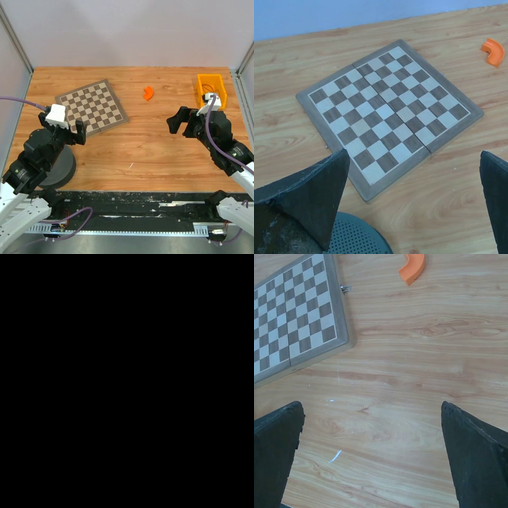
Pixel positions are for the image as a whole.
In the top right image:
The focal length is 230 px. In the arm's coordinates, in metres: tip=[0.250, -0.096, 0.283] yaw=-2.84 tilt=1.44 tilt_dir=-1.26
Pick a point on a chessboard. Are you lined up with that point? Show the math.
Chessboard: pixel (389, 111)
Spot straight below the gripper: (417, 224)
Error right in the image ≈ -0.058 m
Error up in the image ≈ 0.210 m
Image right, in the arm's axes = (cos(yaw), sin(yaw)) = (cos(-2.84), sin(-2.84)) = (-0.955, -0.297)
Image up, in the arm's axes = (-sin(yaw), cos(yaw)) = (0.297, -0.955)
Move = error right × image right + error up × image up = -0.058 × (-0.955, -0.297) + 0.210 × (0.297, -0.955) = (0.118, -0.183) m
Target = tip + move = (0.250, -0.096) + (0.118, -0.183) = (0.368, -0.279) m
Distance to move = √(0.118² + (-0.183)²) = 0.218 m
Lined up (within 0.02 m)? 0.218 ≥ 0.02, so no
